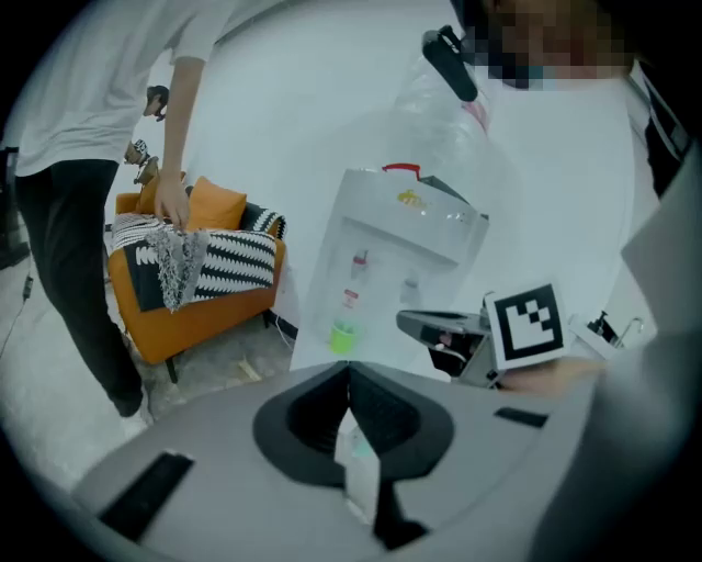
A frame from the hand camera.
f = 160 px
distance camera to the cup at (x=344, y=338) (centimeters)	40
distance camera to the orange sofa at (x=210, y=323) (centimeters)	51
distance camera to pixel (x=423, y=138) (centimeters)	26
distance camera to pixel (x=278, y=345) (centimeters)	82
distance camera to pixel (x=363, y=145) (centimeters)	55
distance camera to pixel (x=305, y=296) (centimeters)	81
